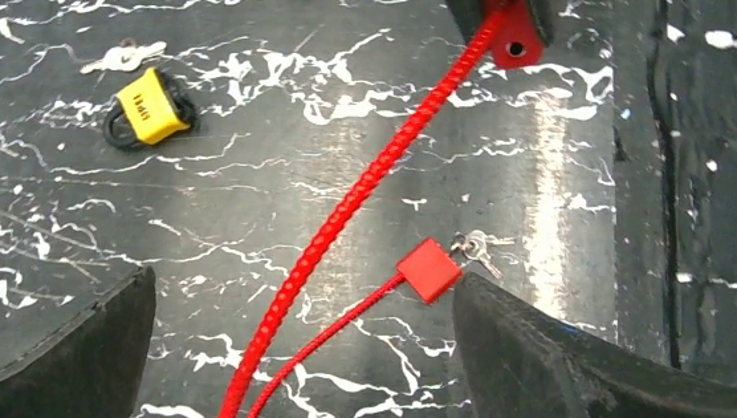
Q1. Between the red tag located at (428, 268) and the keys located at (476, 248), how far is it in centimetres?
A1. 4.0cm.

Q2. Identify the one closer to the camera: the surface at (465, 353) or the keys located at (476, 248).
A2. The surface at (465, 353).

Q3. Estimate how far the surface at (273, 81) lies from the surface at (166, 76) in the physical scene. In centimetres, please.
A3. 8.1cm.

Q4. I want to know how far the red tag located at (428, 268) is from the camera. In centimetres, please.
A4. 37.7cm.

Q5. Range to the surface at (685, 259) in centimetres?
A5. 39.0cm.

